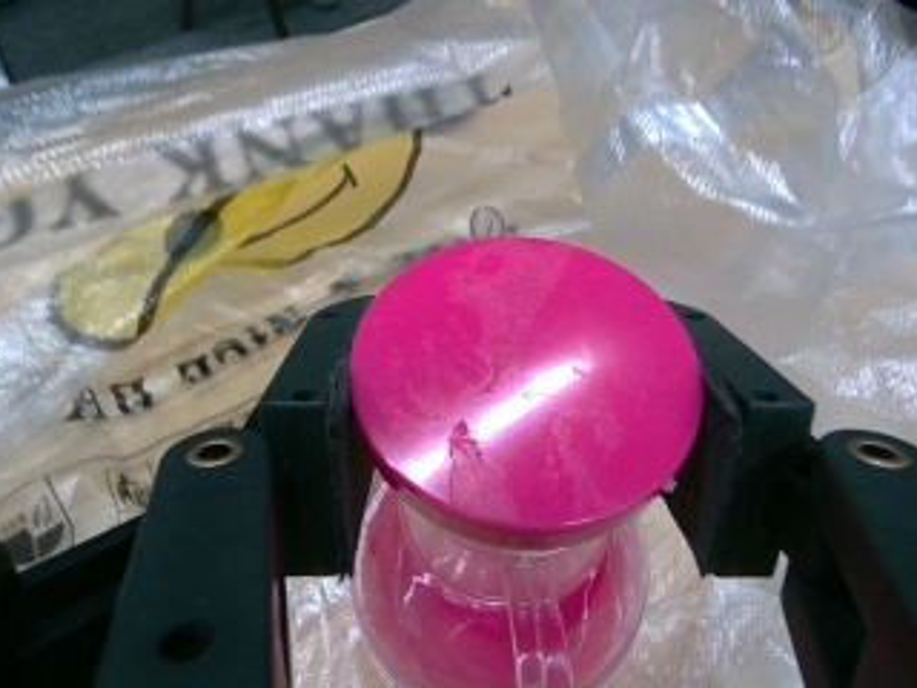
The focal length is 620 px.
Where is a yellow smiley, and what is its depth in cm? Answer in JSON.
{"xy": [222, 239], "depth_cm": 18.2}
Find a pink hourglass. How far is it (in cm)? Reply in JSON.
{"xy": [522, 431], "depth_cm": 7.3}
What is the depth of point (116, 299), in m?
0.173
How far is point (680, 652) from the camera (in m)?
0.165
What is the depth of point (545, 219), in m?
0.249
